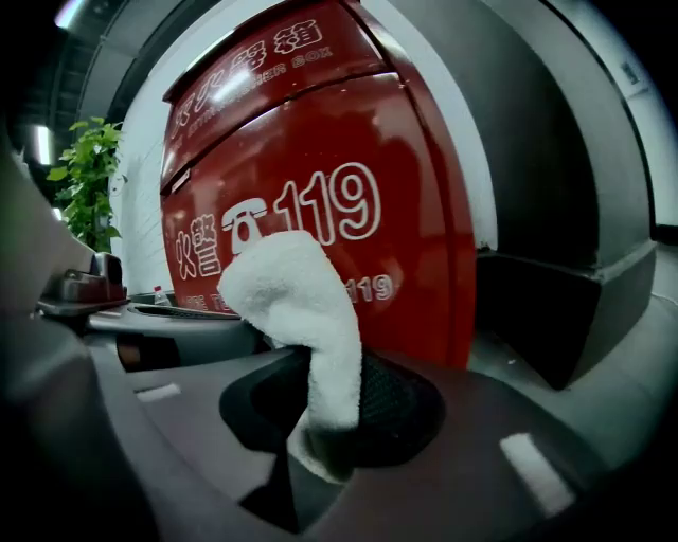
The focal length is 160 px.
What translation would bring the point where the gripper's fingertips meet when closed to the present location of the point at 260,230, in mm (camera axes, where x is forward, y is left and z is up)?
(8, 52, 78)

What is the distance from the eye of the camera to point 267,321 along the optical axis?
8.5cm

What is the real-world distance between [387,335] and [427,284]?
0.045 meters

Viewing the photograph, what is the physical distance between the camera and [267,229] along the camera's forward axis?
11.3 centimetres

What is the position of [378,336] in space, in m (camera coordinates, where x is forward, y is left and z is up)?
(0.107, -0.030, -0.053)

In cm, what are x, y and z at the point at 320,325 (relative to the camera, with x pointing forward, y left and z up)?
(7.9, 0.9, -3.3)

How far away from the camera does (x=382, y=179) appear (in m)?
0.091

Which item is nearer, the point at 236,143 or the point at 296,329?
the point at 296,329

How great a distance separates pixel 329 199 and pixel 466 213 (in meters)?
0.090

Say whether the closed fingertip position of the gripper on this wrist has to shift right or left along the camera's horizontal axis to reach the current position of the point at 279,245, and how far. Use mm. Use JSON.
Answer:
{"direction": "left", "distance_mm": 25}

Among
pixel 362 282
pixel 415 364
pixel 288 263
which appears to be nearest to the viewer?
pixel 415 364

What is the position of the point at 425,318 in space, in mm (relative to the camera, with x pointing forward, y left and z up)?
(99, -61, -38)

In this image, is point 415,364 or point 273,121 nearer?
point 415,364

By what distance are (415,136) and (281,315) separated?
0.139 m

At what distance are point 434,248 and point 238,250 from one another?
0.147 metres

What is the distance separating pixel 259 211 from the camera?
0.112m

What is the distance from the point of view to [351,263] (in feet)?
0.338

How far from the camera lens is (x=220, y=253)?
12.7cm

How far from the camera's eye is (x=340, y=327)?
8.1 cm

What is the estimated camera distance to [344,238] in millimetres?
102

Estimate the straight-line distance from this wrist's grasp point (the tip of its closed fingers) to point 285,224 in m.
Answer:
0.085

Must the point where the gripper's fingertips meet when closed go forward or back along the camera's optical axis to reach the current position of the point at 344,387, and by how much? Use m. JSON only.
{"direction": "back", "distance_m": 0.032}

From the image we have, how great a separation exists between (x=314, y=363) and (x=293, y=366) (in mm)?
12

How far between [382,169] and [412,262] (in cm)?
6.1

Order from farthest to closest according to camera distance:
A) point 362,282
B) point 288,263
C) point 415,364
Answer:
1. point 362,282
2. point 288,263
3. point 415,364

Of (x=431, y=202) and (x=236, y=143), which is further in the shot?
(x=236, y=143)

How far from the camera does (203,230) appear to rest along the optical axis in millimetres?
130
